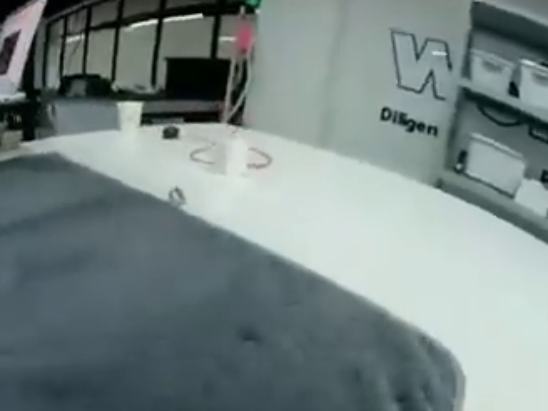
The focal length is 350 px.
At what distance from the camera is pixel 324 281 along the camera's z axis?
1.031ft

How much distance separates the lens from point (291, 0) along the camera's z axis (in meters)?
2.59

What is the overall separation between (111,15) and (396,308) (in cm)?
534.2

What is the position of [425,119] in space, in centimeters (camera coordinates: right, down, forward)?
(111.8, -67.5, 240.8)

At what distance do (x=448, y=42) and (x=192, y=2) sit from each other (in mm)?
2792

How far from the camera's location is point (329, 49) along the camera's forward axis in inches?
101.52

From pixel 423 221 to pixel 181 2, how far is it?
163.87 inches

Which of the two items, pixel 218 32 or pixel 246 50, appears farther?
pixel 218 32

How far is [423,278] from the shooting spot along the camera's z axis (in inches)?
14.66

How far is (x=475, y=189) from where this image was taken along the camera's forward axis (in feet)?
6.18

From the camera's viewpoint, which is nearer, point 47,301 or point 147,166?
point 47,301

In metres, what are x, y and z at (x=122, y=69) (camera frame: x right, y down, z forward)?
(-1.921, -1.943, 4.245)

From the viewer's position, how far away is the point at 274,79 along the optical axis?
279.1 cm

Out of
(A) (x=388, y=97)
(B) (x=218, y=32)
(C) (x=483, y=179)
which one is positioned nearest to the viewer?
(C) (x=483, y=179)

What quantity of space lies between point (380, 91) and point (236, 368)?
8.803 ft

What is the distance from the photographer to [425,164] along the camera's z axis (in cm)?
245.5

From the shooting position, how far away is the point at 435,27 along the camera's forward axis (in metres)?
2.22

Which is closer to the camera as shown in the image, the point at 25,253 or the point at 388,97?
the point at 25,253

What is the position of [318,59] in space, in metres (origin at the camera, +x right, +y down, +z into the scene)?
(0.377, -1.168, 2.632)

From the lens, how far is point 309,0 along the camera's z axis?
253.4 centimetres

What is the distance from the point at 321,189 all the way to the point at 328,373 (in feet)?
1.49

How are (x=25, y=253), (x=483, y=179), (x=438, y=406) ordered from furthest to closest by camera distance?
(x=483, y=179), (x=25, y=253), (x=438, y=406)

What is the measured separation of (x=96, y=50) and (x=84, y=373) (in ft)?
17.94
